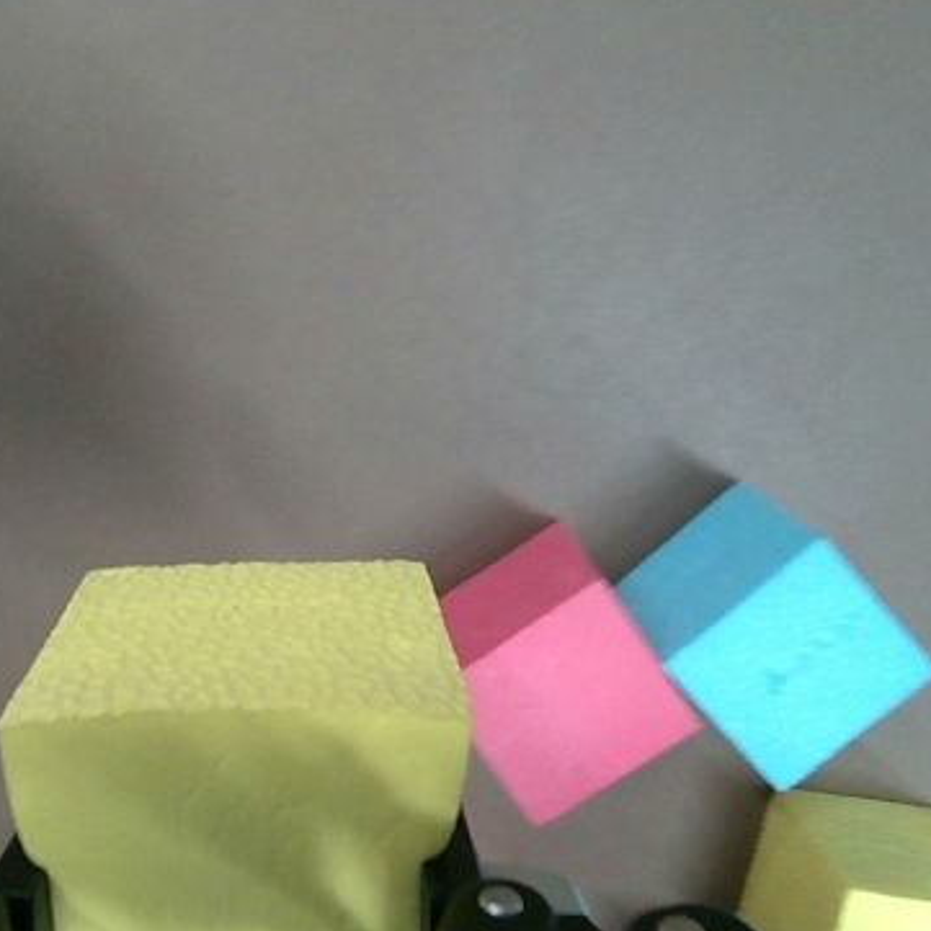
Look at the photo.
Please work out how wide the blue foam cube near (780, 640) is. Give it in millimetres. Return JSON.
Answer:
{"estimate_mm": 80}
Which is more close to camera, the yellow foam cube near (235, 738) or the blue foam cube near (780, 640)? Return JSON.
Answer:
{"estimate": "yellow foam cube"}
